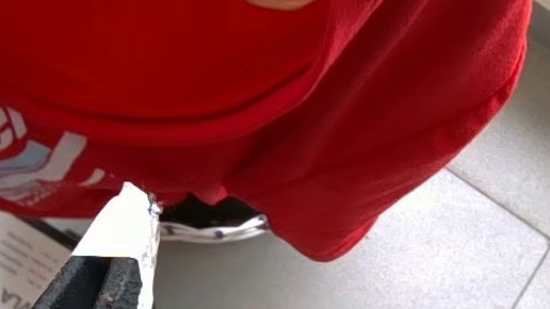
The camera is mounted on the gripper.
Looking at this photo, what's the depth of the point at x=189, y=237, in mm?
594 mm
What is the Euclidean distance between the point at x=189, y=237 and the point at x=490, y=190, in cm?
44.9 cm
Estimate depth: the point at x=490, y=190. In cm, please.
87.2 cm
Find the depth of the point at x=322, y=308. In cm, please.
85.6 cm
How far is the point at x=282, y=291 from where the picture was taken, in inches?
34.0 in
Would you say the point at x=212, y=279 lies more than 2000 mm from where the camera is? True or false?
false
